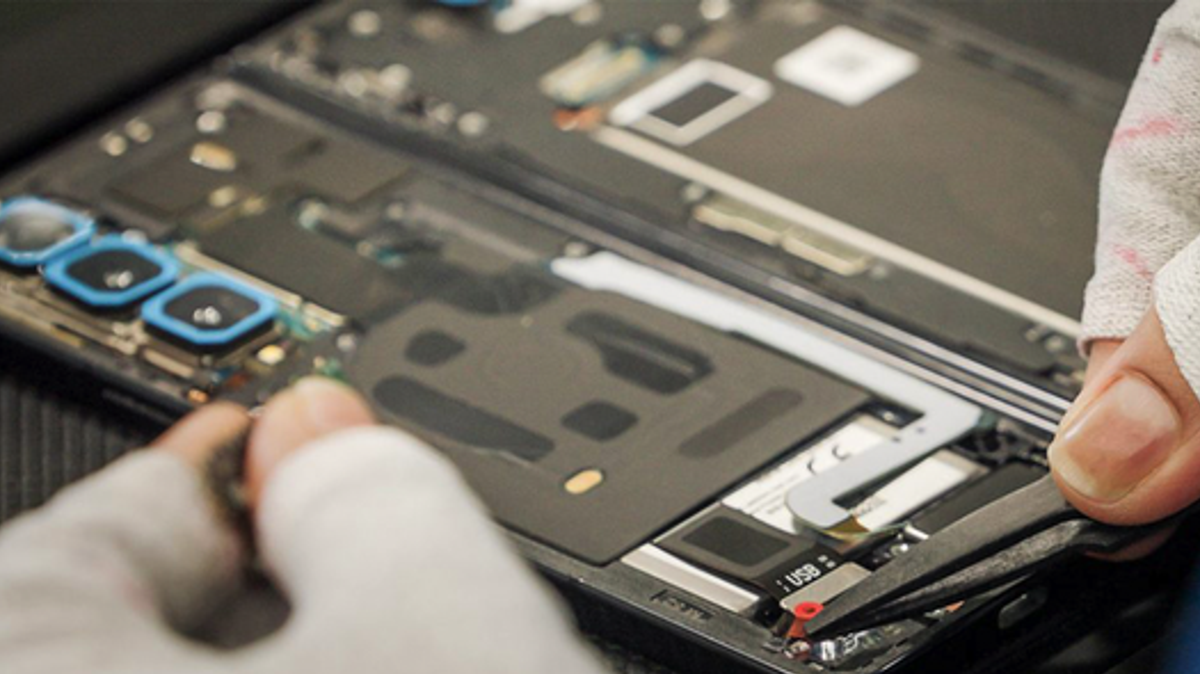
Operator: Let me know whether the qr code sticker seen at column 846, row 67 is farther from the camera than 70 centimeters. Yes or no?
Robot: No
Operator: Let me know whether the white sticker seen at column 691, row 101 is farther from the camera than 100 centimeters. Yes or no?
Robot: No
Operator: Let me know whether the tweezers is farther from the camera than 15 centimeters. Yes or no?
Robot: Yes
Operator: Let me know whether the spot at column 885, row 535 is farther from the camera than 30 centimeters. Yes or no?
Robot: Yes
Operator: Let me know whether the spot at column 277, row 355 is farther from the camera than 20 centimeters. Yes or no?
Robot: Yes
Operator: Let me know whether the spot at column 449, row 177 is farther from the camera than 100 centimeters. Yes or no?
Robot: No
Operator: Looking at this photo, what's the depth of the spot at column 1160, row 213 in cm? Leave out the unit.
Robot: 35.4
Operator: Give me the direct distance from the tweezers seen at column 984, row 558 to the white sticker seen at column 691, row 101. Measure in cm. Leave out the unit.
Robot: 12.4
